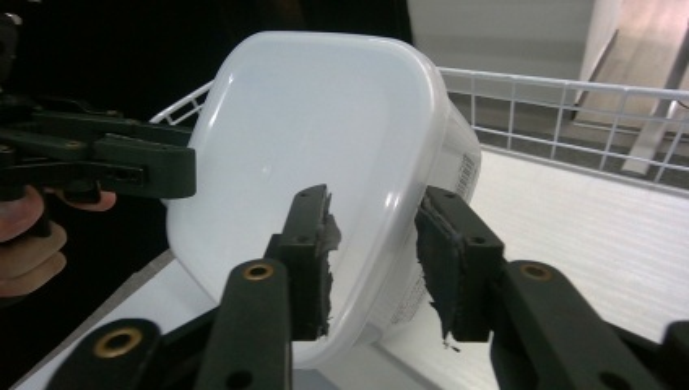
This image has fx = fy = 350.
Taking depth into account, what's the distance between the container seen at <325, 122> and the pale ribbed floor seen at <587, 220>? 14.3 cm
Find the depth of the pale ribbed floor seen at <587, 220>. 18.1 cm
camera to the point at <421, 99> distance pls 13.4 cm
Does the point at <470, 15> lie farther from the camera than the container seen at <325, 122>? Yes
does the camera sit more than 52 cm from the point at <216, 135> No
